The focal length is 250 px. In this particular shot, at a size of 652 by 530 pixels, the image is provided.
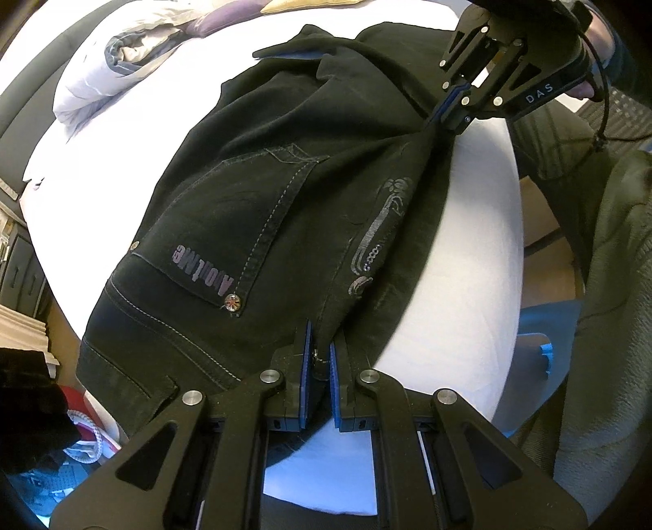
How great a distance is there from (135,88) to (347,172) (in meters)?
0.922

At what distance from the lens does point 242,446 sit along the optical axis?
0.049 metres

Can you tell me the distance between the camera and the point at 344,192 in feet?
0.554

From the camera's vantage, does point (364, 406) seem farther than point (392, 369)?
No

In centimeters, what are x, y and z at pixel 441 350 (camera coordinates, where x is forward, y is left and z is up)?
(13.8, -7.7, -5.4)

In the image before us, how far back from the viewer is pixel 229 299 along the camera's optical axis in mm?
141

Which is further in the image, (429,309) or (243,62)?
(243,62)

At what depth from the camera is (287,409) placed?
0.068 m

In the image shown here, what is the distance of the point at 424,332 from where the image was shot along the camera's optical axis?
140mm

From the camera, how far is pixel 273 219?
0.158m

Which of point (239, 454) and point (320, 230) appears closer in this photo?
point (239, 454)

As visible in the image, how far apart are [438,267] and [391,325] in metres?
0.050

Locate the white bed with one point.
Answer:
(102, 163)

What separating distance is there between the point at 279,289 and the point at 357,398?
0.088 metres

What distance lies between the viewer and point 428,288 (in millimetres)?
149

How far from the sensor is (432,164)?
0.590 ft

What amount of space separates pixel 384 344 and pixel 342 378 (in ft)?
0.222

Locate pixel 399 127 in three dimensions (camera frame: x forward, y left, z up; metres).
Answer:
(0.180, -0.066, 0.112)
